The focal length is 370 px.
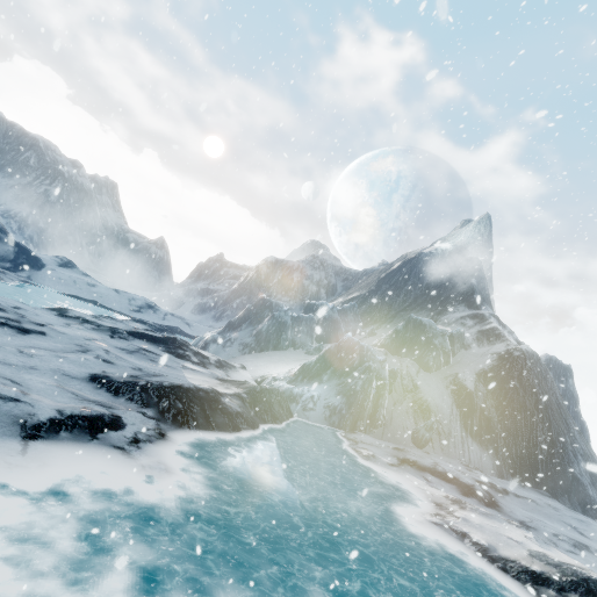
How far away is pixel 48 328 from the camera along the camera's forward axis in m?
18.2

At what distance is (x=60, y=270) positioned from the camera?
53741mm

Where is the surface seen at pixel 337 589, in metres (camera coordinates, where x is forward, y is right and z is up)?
(6.69, 0.74, -5.38)

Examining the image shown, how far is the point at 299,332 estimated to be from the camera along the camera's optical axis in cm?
3992

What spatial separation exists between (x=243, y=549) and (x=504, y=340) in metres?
35.6

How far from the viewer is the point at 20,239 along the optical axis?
8027 cm

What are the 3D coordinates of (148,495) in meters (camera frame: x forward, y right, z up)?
(7.44, -2.96, -3.94)

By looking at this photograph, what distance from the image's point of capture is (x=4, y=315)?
16465 mm

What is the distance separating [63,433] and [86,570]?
12.7ft

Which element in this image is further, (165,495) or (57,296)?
(57,296)

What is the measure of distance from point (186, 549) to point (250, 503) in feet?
8.89

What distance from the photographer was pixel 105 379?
1299cm

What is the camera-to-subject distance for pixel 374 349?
29.0 meters

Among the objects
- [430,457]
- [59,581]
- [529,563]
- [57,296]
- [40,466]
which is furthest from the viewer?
[57,296]

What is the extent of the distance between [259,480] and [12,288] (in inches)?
1339

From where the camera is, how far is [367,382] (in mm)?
24943

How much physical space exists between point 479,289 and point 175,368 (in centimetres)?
3913

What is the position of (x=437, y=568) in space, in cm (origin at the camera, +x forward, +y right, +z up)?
(884, 345, -669)

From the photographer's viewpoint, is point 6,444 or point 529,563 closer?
point 6,444

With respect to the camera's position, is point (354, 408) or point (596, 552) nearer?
point (596, 552)

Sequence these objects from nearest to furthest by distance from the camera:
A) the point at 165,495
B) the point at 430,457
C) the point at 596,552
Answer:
the point at 165,495, the point at 596,552, the point at 430,457

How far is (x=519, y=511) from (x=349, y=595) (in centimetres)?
1456

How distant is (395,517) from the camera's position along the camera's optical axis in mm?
11048
